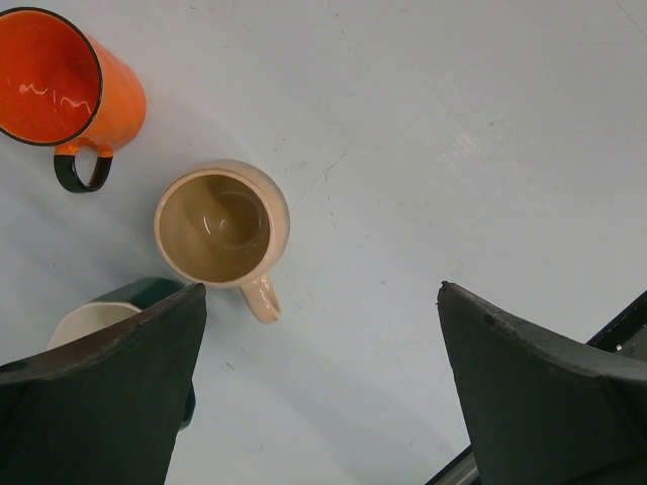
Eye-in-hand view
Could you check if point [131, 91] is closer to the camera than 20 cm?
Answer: No.
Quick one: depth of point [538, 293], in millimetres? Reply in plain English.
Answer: From the viewpoint of this photo, point [538, 293] is 390 mm away.
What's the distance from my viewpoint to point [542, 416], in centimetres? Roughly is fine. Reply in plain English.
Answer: Point [542, 416] is at a depth of 8 cm.
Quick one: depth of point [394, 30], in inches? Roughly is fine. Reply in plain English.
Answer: Point [394, 30] appears at a camera distance of 14 in.
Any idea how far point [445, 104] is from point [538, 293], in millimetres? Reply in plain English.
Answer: Taking depth into account, point [445, 104] and point [538, 293] are 206 mm apart.
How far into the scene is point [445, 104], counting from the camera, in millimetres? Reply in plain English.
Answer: The range from the camera to point [445, 104] is 359 mm.
